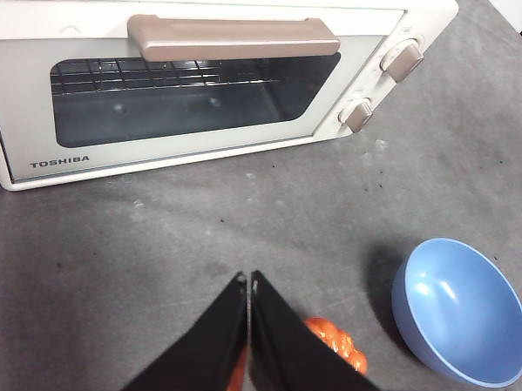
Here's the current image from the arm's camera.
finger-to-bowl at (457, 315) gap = 377 millimeters.
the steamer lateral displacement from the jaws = Left 56 millimeters.
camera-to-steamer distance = 432 millimeters.
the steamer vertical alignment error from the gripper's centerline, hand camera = Up 37 millimeters.
